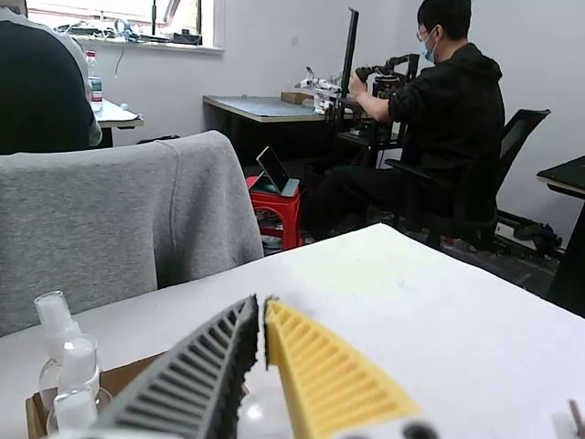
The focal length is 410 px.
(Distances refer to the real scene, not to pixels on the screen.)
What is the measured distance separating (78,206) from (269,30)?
2676 mm

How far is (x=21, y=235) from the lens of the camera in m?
0.502

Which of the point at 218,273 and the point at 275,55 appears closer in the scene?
the point at 218,273

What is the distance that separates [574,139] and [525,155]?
287 millimetres

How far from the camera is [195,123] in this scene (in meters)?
2.769

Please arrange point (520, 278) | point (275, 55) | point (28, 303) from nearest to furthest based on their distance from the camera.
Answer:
1. point (28, 303)
2. point (520, 278)
3. point (275, 55)

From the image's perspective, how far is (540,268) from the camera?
7.020ft

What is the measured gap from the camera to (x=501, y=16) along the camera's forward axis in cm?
248.4

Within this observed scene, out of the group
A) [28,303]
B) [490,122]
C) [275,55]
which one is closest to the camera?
[28,303]

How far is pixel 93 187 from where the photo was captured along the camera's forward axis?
54.5 cm

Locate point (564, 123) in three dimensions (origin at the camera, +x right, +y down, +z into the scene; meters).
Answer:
(1.511, -0.549, 2.303)

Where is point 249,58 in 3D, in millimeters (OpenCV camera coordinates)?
(-297, -1125, 2846)

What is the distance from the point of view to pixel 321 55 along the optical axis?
3.146 meters

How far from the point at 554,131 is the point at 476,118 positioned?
120.2cm

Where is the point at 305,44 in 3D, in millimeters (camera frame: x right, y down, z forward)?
(93, -1308, 3054)

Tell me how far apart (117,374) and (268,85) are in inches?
110.33

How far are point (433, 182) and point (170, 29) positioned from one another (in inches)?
79.02

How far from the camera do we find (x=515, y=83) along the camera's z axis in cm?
248.3

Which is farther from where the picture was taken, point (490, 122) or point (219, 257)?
point (490, 122)

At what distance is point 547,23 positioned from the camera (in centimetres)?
228.0

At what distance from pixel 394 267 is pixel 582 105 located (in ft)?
6.936

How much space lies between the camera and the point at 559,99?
90.44 inches
